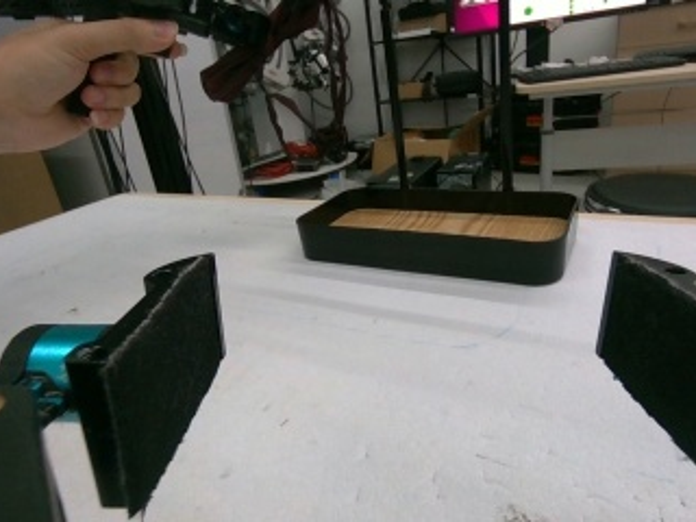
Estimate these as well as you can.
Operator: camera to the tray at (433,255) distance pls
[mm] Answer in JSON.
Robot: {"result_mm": 313}
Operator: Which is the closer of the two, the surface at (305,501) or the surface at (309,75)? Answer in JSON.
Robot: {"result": "surface at (305,501)"}
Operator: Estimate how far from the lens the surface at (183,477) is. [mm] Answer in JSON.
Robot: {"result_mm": 190}
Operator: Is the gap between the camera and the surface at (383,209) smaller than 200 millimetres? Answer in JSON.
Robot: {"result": false}
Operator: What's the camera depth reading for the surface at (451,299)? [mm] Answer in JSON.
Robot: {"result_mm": 287}
